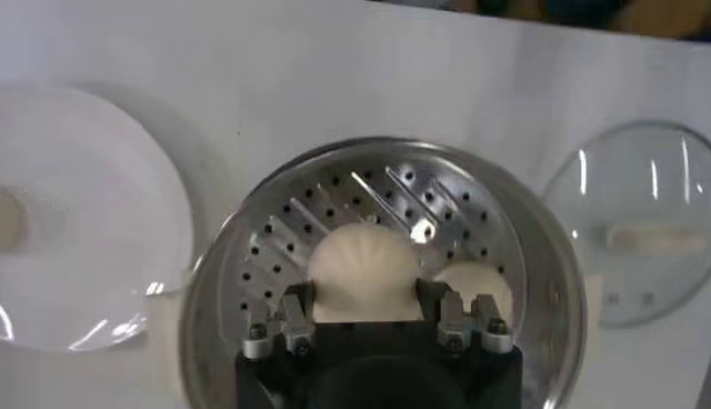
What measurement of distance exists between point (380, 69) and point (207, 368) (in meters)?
0.36

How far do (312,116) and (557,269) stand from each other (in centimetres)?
30.4

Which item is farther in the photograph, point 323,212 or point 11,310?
point 11,310

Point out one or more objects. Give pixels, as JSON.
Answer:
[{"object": "bun", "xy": [363, 263]}]

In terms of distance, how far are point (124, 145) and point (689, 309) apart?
2.645 ft

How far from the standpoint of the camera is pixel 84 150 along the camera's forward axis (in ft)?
1.35

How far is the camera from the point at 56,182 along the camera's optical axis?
0.42 meters

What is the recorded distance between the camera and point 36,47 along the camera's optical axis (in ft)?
1.29

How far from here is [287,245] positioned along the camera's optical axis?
0.32 meters

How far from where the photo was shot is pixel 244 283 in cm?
31.7

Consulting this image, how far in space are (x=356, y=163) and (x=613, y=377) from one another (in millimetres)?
560

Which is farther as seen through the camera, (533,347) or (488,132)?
(488,132)

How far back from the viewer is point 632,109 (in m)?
0.47

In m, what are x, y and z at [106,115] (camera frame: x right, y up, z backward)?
(-0.274, 0.104, -0.393)

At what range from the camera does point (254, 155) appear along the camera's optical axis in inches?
17.30

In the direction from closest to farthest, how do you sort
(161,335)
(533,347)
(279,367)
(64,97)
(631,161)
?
1. (279,367)
2. (161,335)
3. (533,347)
4. (64,97)
5. (631,161)

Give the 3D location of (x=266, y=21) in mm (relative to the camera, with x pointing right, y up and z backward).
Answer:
(-104, 214, -410)

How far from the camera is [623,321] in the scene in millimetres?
540
